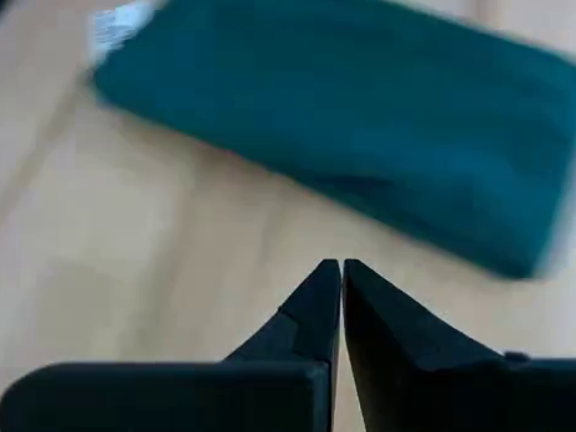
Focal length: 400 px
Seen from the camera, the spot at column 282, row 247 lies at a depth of 7.9 inches.
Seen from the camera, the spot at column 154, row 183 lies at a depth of 8.6 inches.
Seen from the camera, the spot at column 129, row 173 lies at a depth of 8.8 inches.
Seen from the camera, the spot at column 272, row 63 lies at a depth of 9.2 inches.
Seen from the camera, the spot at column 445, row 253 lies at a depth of 7.5 inches.
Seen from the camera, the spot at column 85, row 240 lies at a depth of 8.3 inches.
